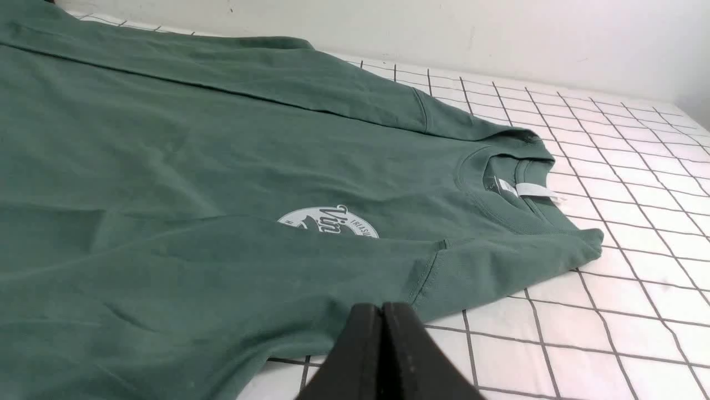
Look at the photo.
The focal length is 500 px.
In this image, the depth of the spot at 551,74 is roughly 757 mm.
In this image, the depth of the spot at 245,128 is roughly 490 mm.
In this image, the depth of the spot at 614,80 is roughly 759 mm.
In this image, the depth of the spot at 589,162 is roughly 552 mm.
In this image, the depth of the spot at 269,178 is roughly 424 mm.
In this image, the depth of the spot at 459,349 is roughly 301 mm.
